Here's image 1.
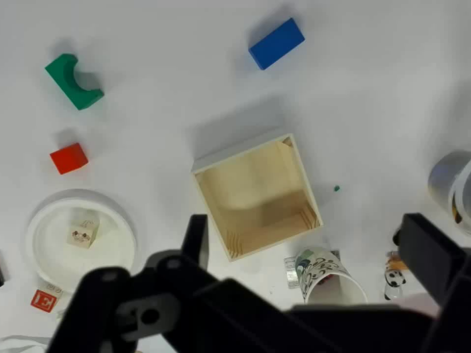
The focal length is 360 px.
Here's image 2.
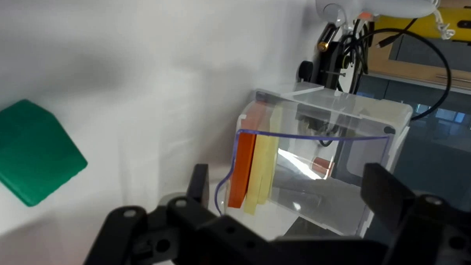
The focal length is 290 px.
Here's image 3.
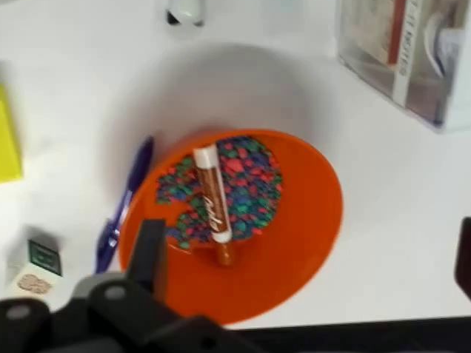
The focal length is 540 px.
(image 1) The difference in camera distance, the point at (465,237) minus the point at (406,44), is eight centimetres.
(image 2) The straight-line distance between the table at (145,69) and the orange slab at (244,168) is eleven centimetres.
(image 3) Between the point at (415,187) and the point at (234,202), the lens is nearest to the point at (234,202).
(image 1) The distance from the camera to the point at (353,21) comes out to forty-five centimetres.
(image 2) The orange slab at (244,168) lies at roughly twenty-four centimetres from the camera.
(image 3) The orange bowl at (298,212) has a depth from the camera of forty-eight centimetres.
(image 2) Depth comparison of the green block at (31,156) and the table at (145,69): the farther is the table.
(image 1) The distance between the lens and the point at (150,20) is forty-four centimetres.
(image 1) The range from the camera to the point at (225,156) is forty-six centimetres.
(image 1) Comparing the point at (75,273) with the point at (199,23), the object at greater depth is the point at (75,273).
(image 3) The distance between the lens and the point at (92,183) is forty-three centimetres.
